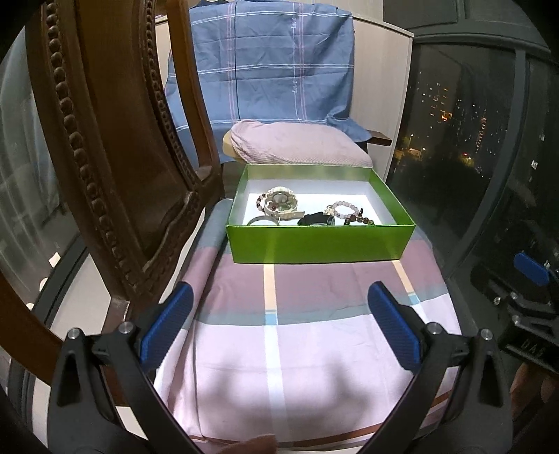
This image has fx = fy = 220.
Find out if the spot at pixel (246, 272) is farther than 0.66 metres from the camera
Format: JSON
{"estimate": false}
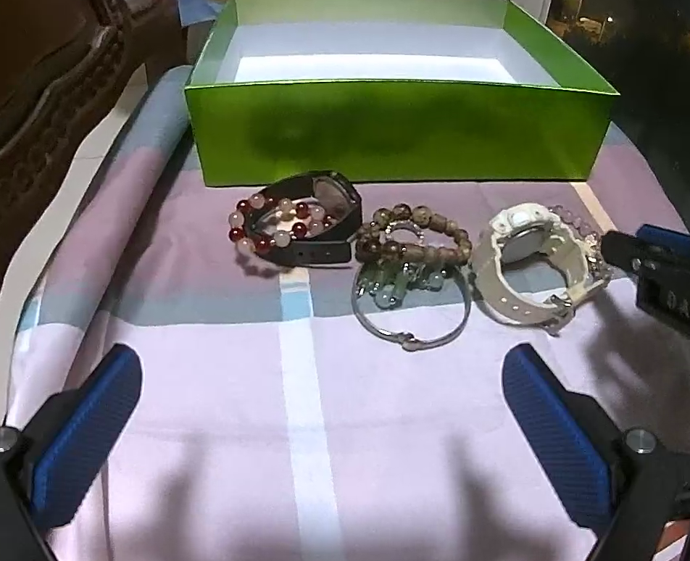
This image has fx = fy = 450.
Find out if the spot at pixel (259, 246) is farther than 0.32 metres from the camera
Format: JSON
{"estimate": false}
